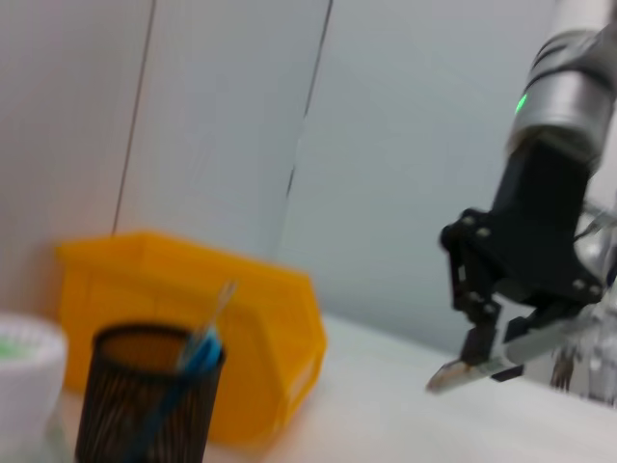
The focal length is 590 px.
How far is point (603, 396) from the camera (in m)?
1.782
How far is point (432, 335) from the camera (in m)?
0.933
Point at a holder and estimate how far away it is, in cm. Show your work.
Pixel: (146, 406)
Edge pixels: (87, 387), (212, 409)
Span in pixels = √((212 - 87)² + (409 - 387)²) = 127 px
Real span ≈ 7.5 cm
Distance = focal length × real span / span in pixels = 590 × 7.5 / 127 = 34.8 cm
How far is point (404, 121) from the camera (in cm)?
91.7
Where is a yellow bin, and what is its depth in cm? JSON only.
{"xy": [260, 352], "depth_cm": 45.2}
